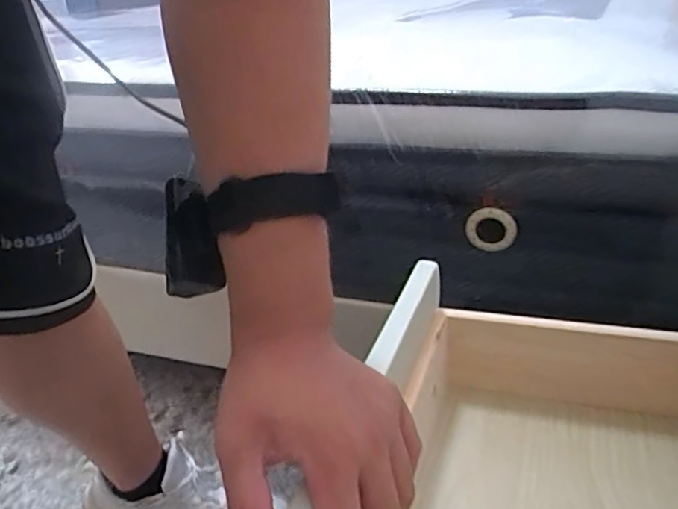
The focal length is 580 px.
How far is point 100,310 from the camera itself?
61.7cm

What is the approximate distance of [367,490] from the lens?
0.280m

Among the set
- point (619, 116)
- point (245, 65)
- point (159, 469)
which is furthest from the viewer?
point (159, 469)

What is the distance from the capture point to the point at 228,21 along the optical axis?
306mm

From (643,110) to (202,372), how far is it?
0.820 metres

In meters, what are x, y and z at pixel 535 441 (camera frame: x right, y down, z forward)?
(0.156, 0.149, 0.459)

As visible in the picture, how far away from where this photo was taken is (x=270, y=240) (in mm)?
306

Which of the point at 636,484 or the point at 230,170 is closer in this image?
the point at 230,170

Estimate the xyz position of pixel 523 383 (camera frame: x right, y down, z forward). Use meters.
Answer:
(0.162, 0.114, 0.508)

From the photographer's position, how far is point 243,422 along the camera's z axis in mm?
281

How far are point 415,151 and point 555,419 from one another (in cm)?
33.4

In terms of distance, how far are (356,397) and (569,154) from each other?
0.483 m

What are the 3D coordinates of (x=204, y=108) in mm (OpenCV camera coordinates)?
(-73, -79, 320)

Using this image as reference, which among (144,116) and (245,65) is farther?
(144,116)

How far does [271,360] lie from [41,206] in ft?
0.922

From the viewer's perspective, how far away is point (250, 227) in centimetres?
30.9

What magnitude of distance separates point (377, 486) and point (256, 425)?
67mm

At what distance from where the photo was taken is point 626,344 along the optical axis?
46.4 centimetres

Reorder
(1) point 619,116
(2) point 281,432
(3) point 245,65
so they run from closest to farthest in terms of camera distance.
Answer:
(2) point 281,432 → (3) point 245,65 → (1) point 619,116

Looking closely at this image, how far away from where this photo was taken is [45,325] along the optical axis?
0.525m

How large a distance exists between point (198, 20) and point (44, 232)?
0.254 m

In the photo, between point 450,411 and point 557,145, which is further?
point 557,145

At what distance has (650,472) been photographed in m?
0.425
